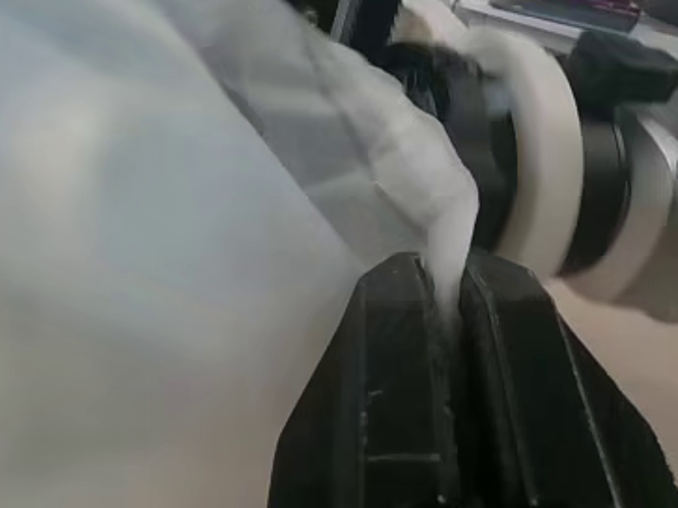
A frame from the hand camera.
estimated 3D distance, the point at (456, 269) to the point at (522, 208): 7.6 cm
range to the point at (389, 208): 11.1 cm
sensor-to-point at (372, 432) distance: 6.2 cm
